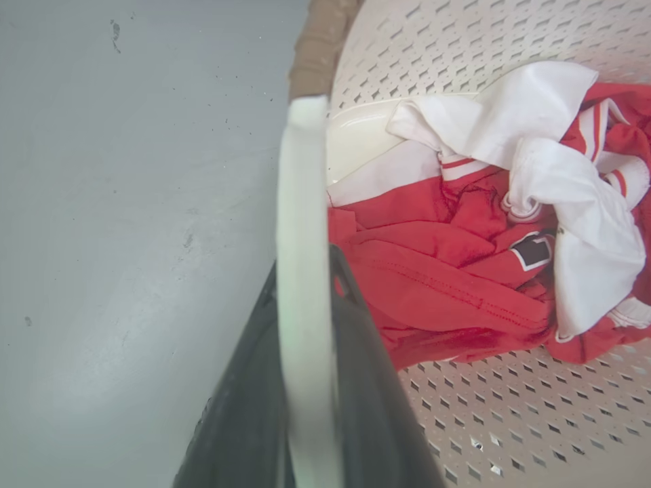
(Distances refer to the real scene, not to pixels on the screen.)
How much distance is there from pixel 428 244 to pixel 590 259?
0.098 meters

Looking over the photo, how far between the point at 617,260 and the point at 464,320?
10.6 cm

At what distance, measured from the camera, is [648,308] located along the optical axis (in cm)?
21.6

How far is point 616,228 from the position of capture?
0.662ft

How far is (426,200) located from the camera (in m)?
0.237

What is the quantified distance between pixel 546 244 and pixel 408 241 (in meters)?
0.086

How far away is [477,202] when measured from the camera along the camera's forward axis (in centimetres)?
22.8

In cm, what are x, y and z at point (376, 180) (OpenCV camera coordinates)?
(3.7, -4.6, 23.9)

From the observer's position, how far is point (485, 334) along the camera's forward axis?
0.220 meters

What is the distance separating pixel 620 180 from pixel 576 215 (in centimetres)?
4.6

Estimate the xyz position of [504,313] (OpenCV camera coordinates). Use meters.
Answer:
(0.110, 0.043, 0.207)

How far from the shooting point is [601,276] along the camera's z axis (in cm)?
20.9

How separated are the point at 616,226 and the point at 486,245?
76 millimetres

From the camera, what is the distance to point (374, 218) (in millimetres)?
243

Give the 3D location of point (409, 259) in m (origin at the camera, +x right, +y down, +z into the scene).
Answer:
(0.053, 0.010, 0.212)

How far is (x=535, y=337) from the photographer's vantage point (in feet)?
0.717

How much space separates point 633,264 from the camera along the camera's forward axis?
0.211 meters
